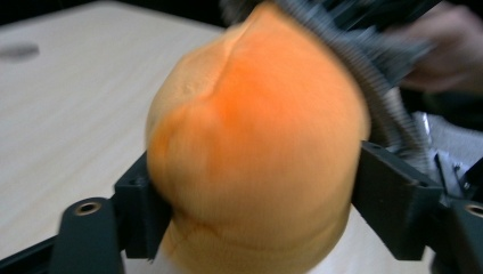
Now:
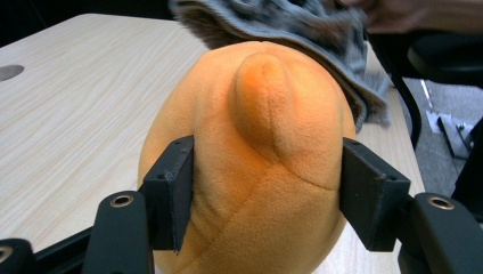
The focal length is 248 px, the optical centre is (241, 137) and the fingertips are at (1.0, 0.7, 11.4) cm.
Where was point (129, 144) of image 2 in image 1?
[138, 145]
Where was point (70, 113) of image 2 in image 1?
[81, 104]
